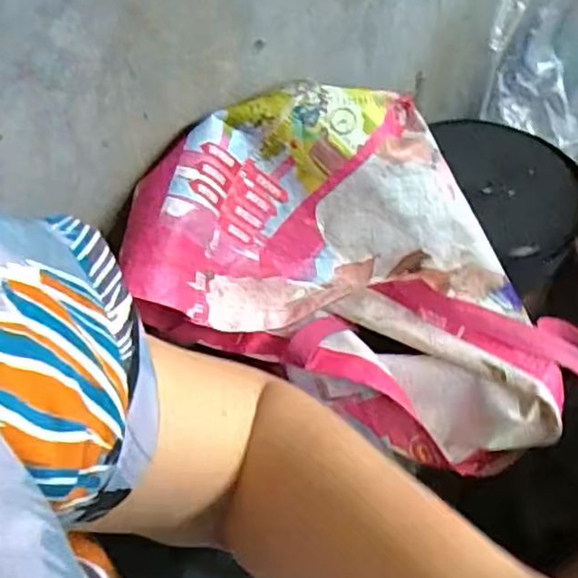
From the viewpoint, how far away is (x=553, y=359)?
517mm

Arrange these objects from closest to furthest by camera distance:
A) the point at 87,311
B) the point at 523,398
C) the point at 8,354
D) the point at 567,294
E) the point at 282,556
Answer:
1. the point at 8,354
2. the point at 87,311
3. the point at 282,556
4. the point at 523,398
5. the point at 567,294

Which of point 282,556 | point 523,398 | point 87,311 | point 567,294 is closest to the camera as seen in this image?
point 87,311

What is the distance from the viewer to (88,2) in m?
0.438

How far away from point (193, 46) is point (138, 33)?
0.053m

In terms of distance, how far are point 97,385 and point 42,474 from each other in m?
0.037

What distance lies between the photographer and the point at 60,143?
47.7cm

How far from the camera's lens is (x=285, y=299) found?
588 millimetres

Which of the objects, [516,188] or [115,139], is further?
[516,188]

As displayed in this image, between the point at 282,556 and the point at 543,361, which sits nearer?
the point at 282,556

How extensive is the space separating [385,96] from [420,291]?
0.172 m

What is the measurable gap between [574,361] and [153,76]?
404mm

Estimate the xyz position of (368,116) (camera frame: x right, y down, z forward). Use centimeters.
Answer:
(6.8, -14.5, 54.2)

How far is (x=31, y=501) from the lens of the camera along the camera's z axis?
21.7 centimetres

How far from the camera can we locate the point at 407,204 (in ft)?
1.894

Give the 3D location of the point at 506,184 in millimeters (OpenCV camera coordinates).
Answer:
(249, -119, 716)

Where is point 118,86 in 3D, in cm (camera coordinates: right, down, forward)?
(-12.1, -14.7, 49.1)

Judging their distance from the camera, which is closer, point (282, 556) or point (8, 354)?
point (8, 354)

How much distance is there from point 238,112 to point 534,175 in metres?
0.366

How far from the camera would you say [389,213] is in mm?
582

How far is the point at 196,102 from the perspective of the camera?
0.554 meters

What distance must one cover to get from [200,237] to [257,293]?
0.251 feet

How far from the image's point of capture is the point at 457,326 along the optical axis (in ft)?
1.811
